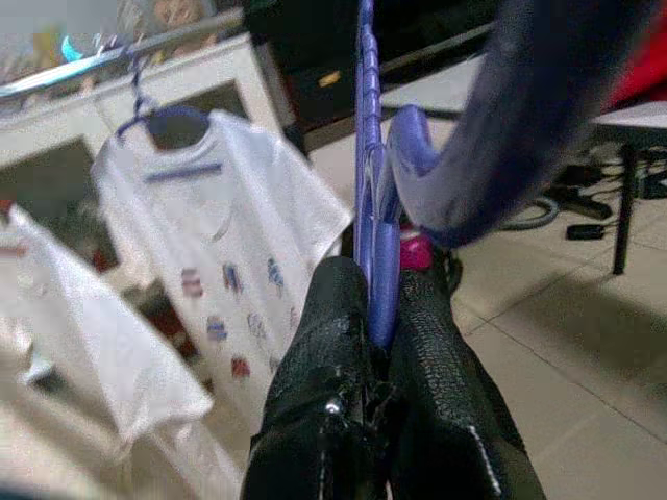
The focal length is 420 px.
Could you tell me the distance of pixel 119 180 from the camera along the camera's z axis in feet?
2.015

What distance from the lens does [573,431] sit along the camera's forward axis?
2.781ft

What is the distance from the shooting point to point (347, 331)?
2.54 inches

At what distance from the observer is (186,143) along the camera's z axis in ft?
1.847

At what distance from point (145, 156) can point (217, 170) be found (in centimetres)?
11.4

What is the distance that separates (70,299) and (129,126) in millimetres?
251

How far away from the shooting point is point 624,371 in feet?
2.989

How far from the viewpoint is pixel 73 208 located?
3.194 feet

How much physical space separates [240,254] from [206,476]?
12.25 inches

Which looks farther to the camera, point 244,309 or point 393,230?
point 244,309

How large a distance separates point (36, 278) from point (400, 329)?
55.1 cm

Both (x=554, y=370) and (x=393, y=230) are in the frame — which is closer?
(x=393, y=230)

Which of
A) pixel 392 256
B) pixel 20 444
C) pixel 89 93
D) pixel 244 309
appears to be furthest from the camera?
pixel 89 93

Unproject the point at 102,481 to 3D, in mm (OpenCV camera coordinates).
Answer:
(-292, 299, 531)

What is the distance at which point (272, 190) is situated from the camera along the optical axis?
53.3 centimetres

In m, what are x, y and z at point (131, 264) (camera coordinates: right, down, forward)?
(-0.326, 0.031, 0.679)

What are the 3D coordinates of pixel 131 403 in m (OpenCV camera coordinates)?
(-0.232, 0.182, 0.482)

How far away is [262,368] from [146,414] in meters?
0.249

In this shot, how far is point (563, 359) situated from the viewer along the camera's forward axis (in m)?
0.981

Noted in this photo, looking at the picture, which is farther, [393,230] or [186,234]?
[186,234]

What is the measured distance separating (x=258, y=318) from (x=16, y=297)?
31.9 centimetres

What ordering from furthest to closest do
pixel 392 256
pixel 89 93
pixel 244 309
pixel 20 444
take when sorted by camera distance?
pixel 89 93 > pixel 244 309 > pixel 20 444 > pixel 392 256

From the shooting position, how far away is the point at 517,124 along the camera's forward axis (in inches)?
1.64
